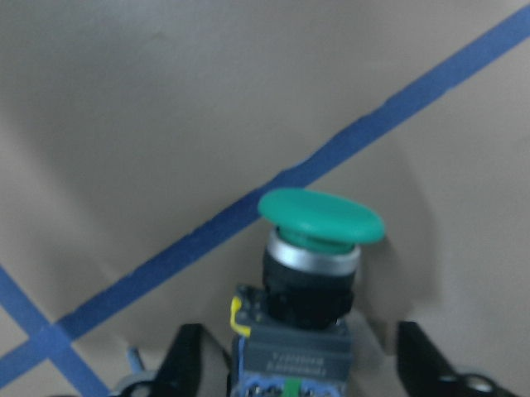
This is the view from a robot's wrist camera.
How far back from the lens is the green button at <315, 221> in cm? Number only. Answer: 10.3
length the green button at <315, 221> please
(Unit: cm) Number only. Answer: 3.7
